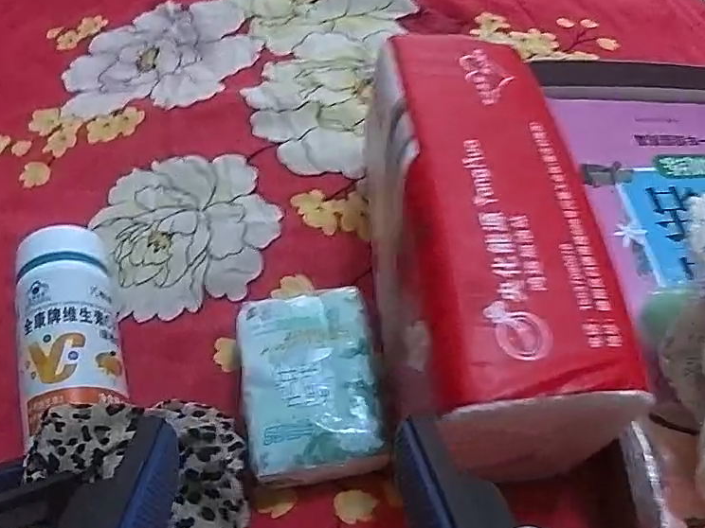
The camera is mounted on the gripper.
**Question:** From the camera's view, is the claim 'the pale green tissue packet at pixel (304, 351) is not right of the white bottle at pixel (67, 290)' mistaken?
**Answer:** yes

**Question:** To drag the pale green tissue packet at pixel (304, 351) away from the white bottle at pixel (67, 290), should I pull it leftward in the picture?
**Answer:** no

